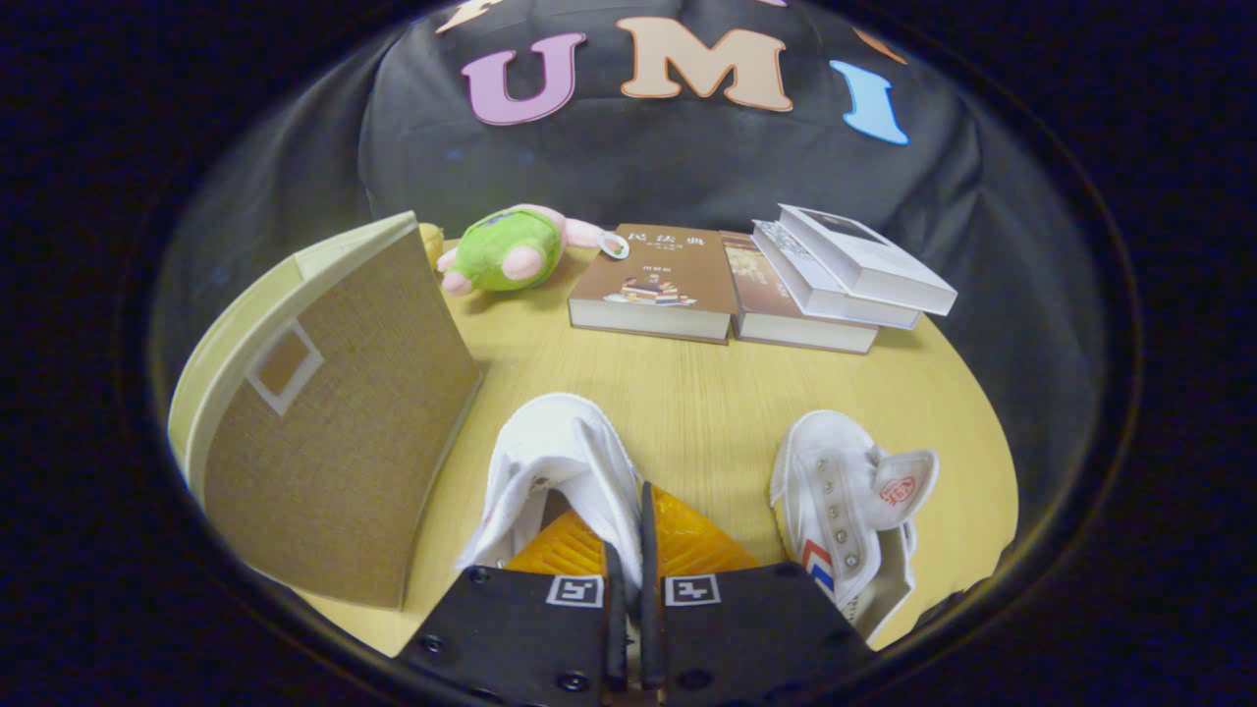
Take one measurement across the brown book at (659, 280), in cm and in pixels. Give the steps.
Actual span ≈ 16.0 cm
Endpoints: (585, 272), (733, 288)
Span in the image = √((733 - 585)² + (288 - 272)²) = 149 px
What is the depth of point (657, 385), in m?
0.263
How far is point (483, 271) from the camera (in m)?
0.307
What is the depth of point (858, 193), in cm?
46.2
